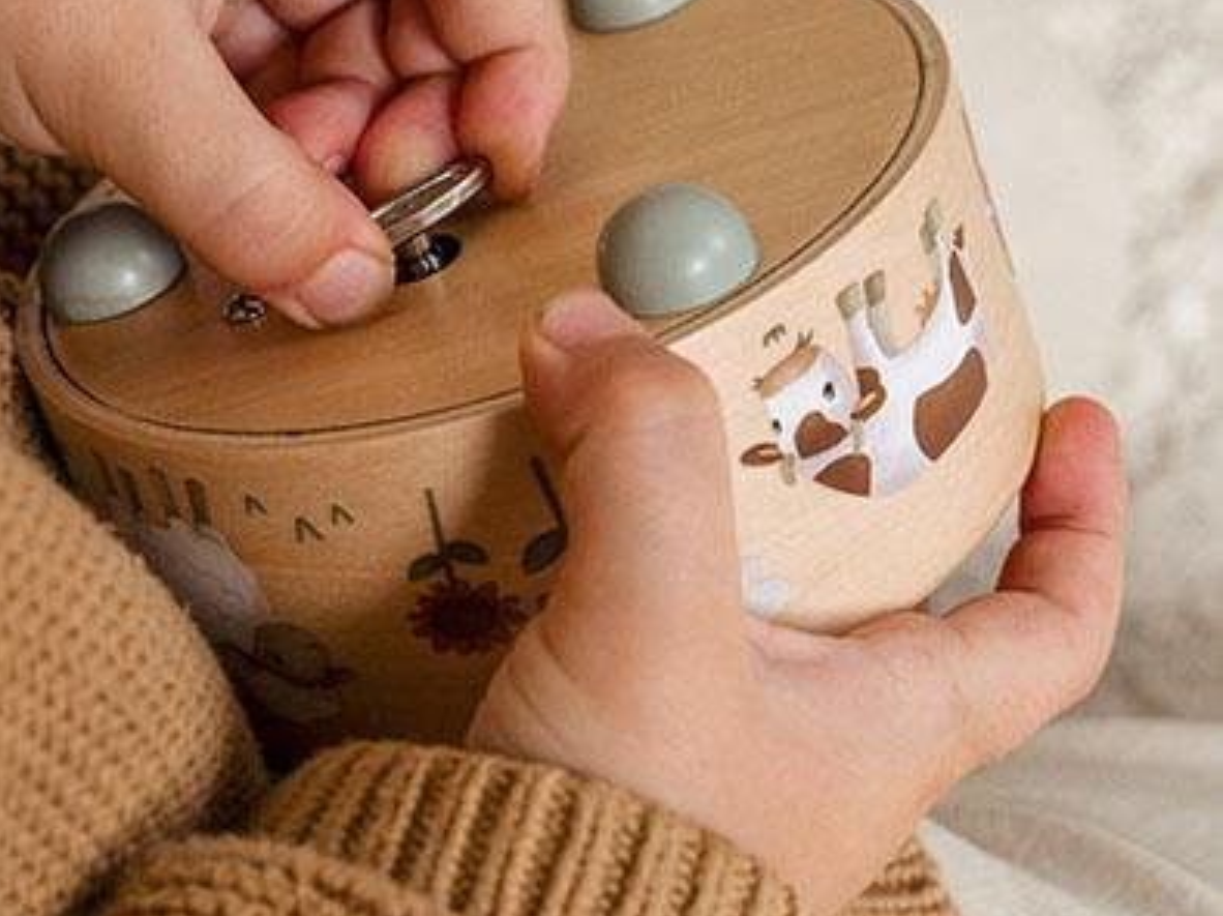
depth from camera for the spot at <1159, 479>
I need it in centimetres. 58.8
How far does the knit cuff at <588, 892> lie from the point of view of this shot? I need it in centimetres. 40.0
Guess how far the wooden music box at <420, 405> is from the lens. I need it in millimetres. 420
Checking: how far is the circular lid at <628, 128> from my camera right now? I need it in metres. 0.458
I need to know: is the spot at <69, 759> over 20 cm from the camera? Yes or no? Yes.
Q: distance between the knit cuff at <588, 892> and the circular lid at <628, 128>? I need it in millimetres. 98
